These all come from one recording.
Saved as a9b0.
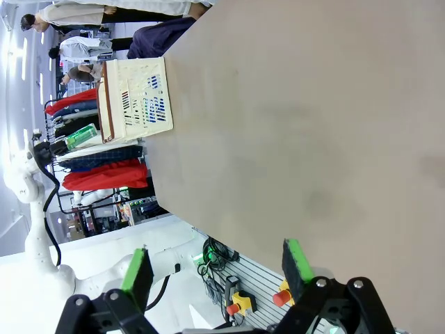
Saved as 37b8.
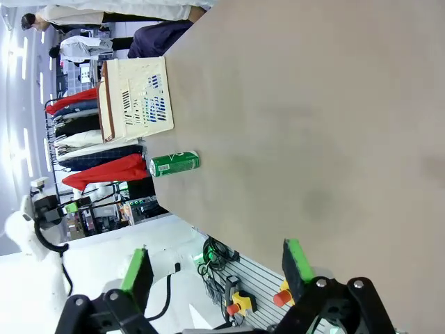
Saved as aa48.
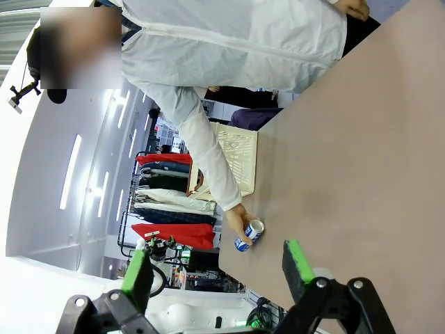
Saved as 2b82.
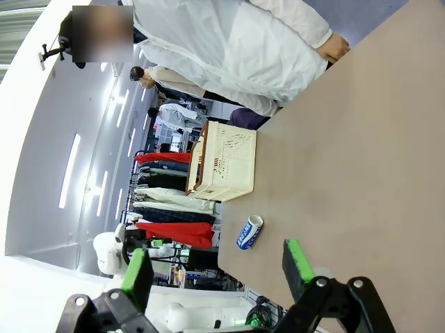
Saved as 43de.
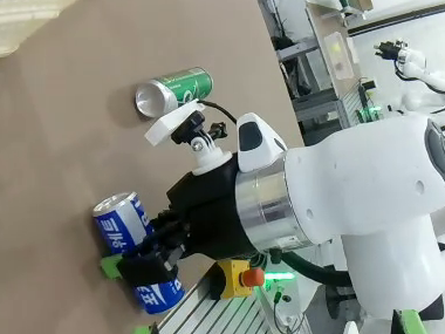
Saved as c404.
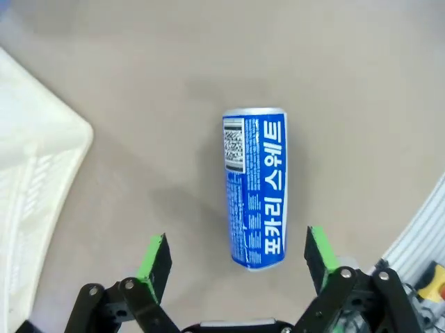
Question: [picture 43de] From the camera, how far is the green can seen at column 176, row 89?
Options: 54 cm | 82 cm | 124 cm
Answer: 54 cm

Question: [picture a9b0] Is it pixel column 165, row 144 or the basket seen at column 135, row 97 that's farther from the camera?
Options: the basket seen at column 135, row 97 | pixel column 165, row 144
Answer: pixel column 165, row 144

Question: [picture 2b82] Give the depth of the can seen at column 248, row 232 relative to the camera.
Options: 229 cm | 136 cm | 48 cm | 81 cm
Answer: 81 cm

